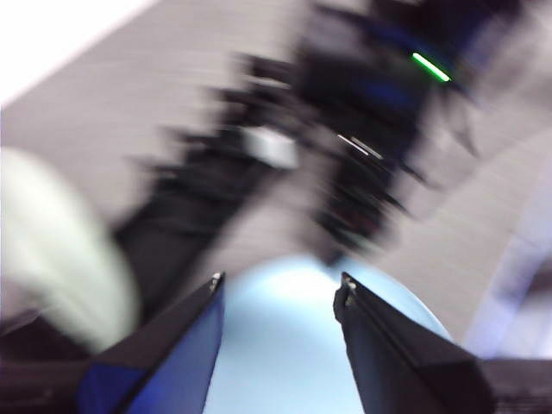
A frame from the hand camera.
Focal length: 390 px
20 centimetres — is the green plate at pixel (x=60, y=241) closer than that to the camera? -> nope
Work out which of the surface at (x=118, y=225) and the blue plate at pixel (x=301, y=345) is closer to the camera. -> the blue plate at pixel (x=301, y=345)
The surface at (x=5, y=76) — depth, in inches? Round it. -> roughly 25 inches
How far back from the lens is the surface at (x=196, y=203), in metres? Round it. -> roughly 0.44 metres
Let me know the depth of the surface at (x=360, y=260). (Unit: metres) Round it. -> roughly 0.39 metres
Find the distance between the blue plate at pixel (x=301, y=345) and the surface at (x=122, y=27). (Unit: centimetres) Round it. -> roughly 68 centimetres
